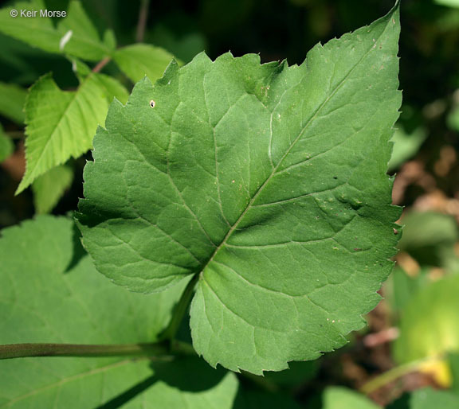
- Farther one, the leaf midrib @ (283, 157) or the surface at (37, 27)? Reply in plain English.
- That's the surface at (37, 27).
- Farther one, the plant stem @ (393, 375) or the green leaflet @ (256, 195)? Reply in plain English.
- That's the plant stem.
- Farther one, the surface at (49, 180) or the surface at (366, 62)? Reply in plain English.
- That's the surface at (49, 180).
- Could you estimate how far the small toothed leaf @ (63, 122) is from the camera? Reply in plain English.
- Somewhere near 21.1 cm.
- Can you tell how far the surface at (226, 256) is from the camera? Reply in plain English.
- Looks like 20.0 cm.
